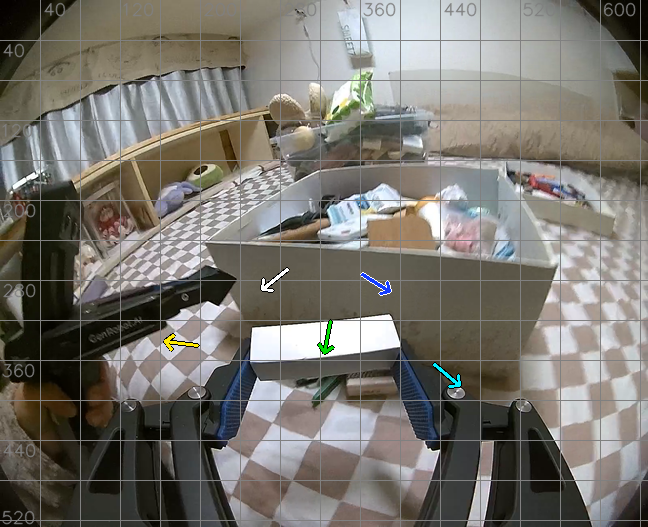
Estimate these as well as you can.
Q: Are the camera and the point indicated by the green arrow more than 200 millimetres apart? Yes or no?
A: no
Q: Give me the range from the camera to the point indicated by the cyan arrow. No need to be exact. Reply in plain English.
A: Its depth is about 170 millimetres.
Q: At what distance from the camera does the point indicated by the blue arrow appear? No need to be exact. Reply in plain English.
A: The camera is 165 millimetres from the point indicated by the blue arrow.
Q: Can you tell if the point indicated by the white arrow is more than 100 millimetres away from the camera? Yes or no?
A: yes
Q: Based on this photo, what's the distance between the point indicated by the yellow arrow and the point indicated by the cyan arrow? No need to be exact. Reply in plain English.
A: 336 millimetres or so.
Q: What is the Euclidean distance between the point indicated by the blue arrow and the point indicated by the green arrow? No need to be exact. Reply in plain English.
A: Straight line: 83 millimetres.
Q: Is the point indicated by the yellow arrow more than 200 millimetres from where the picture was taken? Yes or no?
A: yes
